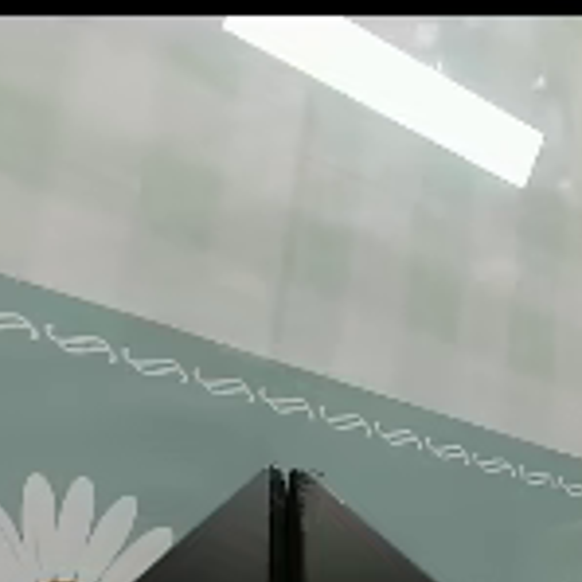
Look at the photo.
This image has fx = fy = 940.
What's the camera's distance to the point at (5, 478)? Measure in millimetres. 350 millimetres
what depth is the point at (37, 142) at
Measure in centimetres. 39 centimetres
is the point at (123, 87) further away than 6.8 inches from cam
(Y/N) Y
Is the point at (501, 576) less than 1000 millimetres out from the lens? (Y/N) Y
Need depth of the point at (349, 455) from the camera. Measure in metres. 0.45 metres
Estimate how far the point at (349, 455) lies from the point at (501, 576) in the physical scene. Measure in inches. 5 inches
